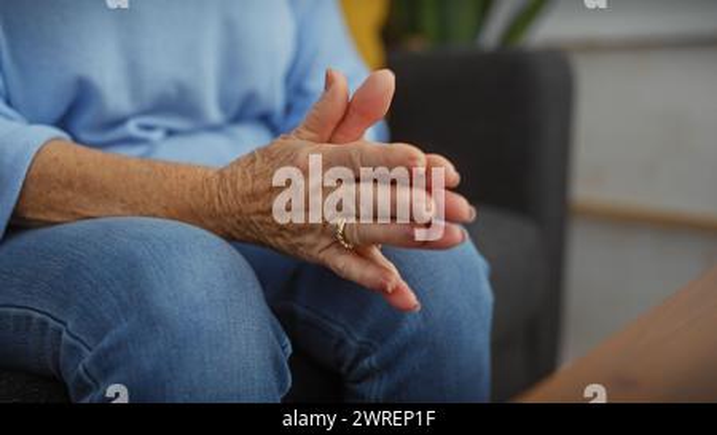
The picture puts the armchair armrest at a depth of 116.5 cm.
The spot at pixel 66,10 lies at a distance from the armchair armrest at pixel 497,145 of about 52.4 cm.
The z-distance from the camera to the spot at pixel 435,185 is 65.0 cm.
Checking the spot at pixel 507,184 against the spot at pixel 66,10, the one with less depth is the spot at pixel 66,10.
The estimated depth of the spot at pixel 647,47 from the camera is 143.1 cm.
